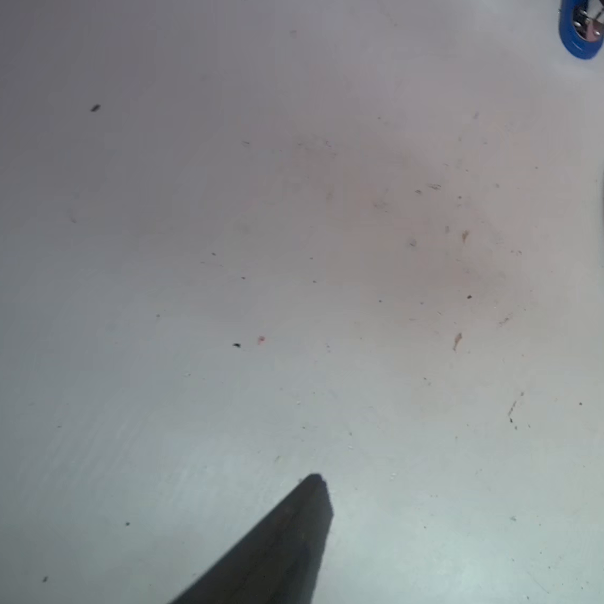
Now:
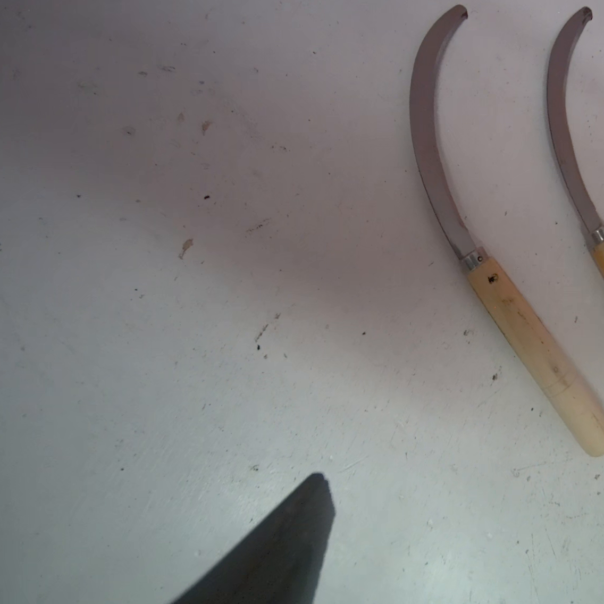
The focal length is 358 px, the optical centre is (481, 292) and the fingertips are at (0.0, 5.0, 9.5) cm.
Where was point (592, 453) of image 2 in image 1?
out of view
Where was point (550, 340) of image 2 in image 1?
out of view
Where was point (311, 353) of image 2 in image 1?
[546, 423]
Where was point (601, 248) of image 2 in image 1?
out of view
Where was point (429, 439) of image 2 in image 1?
out of view
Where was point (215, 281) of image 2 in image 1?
[478, 367]
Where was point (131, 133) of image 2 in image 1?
[413, 245]
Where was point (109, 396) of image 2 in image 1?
[412, 468]
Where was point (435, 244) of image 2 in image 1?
out of view
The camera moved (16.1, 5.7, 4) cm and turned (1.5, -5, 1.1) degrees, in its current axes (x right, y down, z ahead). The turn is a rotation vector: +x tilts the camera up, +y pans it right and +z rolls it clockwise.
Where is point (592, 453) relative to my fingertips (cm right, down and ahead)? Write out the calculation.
Match in image 1: out of view, so can't triangulate
Estimated depth ≈ 21.4 cm
Right of the camera ≈ 6.7 cm
Down from the camera ≈ 9.0 cm
From the fingertips = (right, down, depth) - fingertips = (6.7, 9.0, 21.4) - (0.0, 5.0, 9.5) = (6.7, 4.0, 11.9) cm
Between the fingers? no
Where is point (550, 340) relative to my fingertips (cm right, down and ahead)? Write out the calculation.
Match in image 1: out of view, so can't triangulate
Estimated depth ≈ 21.2 cm
Right of the camera = (x - centre x) × depth / focal length = (550 - 481) × 21.2 / 358 = 4.1 cm
Down from the camera = (y - centre y) × depth / focal length = (340 - 292) × 21.2 / 358 = 2.8 cm
From the fingertips = (right, down, depth) - fingertips = (4.1, 2.8, 21.2) - (0.0, 5.0, 9.5) = (4.1, -2.2, 11.7) cm
Between the fingers? no
